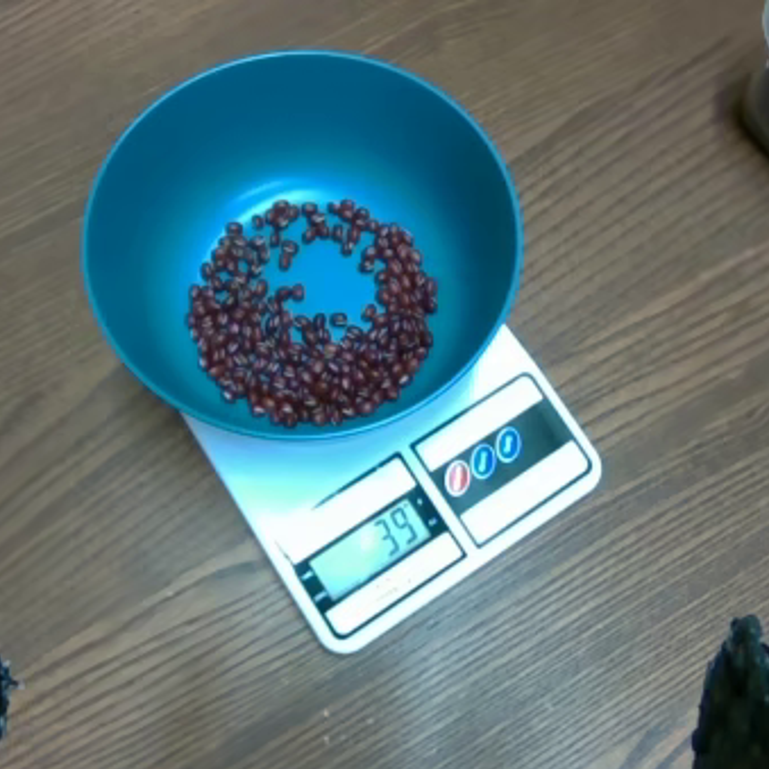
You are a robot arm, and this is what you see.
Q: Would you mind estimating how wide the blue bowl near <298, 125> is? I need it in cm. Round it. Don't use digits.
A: seventeen centimetres
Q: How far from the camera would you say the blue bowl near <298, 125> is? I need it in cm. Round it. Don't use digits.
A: thirty-three centimetres
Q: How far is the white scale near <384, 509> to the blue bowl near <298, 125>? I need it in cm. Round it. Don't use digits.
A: eighteen centimetres
